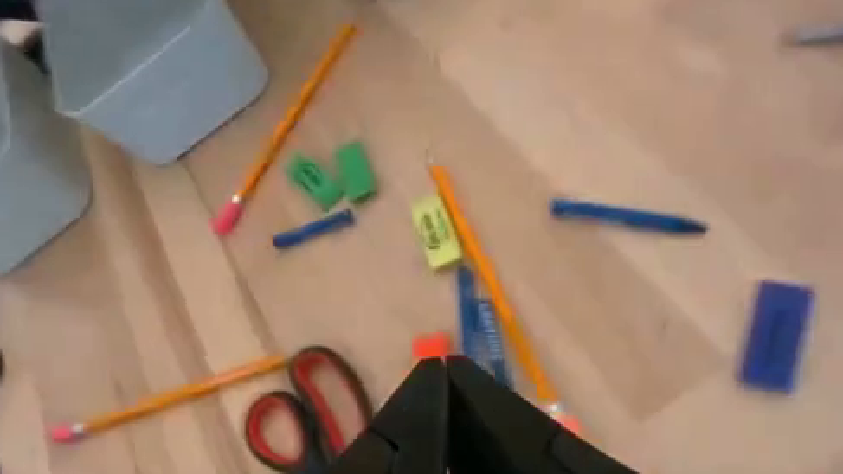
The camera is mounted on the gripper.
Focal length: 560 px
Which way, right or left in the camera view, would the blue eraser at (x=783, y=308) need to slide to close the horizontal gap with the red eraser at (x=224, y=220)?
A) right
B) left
B

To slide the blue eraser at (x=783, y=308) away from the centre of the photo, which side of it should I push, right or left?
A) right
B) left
B

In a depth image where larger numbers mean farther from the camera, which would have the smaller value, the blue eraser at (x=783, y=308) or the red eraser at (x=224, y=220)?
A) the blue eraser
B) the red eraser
A

